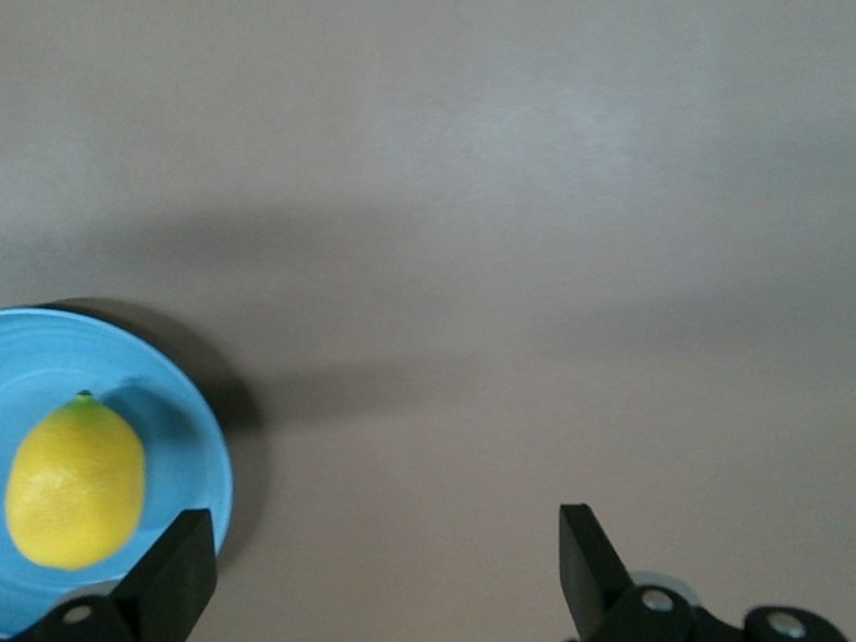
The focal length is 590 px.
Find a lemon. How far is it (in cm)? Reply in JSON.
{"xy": [75, 494], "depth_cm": 28.5}
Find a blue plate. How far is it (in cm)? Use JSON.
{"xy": [9, 365], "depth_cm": 32.2}
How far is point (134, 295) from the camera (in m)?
0.329
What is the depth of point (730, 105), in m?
0.333
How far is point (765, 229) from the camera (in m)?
0.349
